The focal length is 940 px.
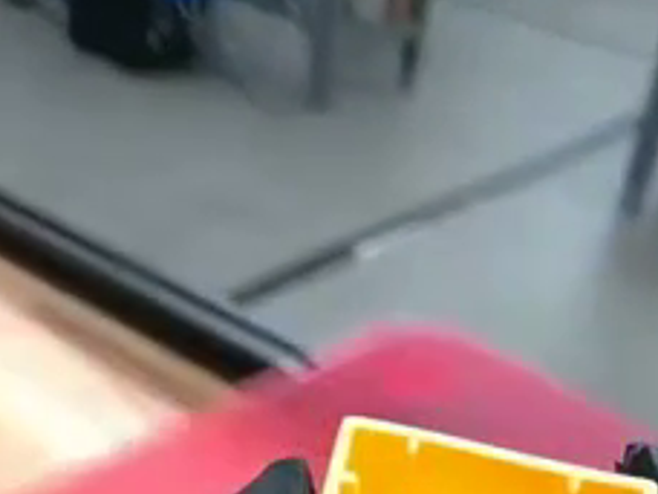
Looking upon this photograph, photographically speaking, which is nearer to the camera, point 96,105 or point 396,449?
point 396,449

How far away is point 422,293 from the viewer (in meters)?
2.188

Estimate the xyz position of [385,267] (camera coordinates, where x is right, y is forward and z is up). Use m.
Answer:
(0.139, 2.269, -0.051)

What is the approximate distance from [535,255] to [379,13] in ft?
4.839

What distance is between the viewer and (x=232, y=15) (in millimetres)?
3720

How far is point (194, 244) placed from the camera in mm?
2256

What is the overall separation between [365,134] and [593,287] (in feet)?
3.412

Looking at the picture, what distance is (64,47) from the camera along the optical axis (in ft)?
11.542

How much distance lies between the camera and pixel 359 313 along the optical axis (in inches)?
81.57

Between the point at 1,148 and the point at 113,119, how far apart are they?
405mm

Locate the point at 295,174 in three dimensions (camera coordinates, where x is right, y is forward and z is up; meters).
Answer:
(-0.089, 2.707, 0.200)

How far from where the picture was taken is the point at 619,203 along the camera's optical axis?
2816 millimetres

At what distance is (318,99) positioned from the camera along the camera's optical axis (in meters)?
3.335

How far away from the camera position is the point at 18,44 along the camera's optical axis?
3.486m

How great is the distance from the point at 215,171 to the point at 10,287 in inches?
90.38

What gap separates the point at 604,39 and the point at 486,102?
3.579 ft

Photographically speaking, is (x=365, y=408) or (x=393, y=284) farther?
(x=393, y=284)

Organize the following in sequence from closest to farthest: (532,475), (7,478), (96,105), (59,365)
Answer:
(532,475) → (7,478) → (59,365) → (96,105)

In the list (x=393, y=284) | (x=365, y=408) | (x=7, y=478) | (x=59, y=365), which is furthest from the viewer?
(x=393, y=284)

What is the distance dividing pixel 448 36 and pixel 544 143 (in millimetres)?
1179

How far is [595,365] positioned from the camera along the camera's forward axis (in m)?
1.991

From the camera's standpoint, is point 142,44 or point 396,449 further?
point 142,44

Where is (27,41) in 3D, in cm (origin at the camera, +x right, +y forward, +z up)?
(-107.1, 350.1, 72.3)
